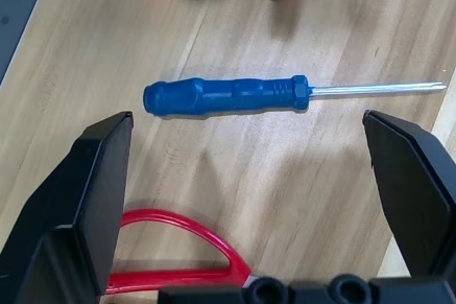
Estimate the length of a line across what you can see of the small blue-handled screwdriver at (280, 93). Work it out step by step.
Physical size ≈ 15.9 cm
Edges: (143, 100), (445, 85)
Size in pixels = √((445 - 143)² + (100 - 85)²) = 302 px
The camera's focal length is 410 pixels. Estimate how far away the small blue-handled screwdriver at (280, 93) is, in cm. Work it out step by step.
Distance from the camera = focal length × physical size / size in pixels = 410 × 15.9 / 302 = 21.6 cm
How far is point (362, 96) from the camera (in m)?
0.21
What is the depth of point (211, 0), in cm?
23.7
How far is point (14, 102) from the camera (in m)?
0.25
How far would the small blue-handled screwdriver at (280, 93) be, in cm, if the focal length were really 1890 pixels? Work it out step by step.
Distance from the camera = focal length × physical size / size in pixels = 1890 × 15.9 / 302 = 99.5 cm
